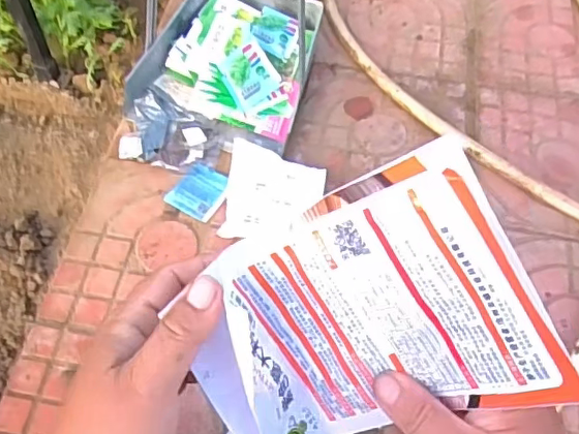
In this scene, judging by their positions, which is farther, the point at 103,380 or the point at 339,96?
the point at 339,96

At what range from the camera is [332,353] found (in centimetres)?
31.8

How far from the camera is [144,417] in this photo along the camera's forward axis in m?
0.248

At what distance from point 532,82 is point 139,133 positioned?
28.06 inches

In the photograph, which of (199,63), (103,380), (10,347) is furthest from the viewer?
(199,63)

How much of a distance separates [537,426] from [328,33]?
975 mm

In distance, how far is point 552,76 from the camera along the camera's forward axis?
1074 millimetres

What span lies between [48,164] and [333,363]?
0.799 m

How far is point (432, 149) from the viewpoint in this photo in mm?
238

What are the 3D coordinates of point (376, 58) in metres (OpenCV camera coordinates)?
(0.165, -0.300, 1.097)

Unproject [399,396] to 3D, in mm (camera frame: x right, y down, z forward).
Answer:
(56, 92, 297)

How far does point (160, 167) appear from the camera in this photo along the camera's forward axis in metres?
0.950

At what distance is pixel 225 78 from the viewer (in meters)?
0.992

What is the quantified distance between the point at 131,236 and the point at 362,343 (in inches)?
25.85

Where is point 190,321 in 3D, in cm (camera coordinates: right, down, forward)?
(-4.5, 4.8, 26.4)

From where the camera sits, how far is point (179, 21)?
1.064m

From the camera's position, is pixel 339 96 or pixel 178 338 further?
pixel 339 96

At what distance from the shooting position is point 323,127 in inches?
40.23

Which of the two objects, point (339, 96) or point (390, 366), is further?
point (339, 96)

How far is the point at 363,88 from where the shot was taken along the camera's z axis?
3.477 feet

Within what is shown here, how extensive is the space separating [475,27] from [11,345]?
3.257ft

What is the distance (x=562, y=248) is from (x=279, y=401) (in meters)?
0.708

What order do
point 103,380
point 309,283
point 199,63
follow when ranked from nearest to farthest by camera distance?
point 103,380, point 309,283, point 199,63
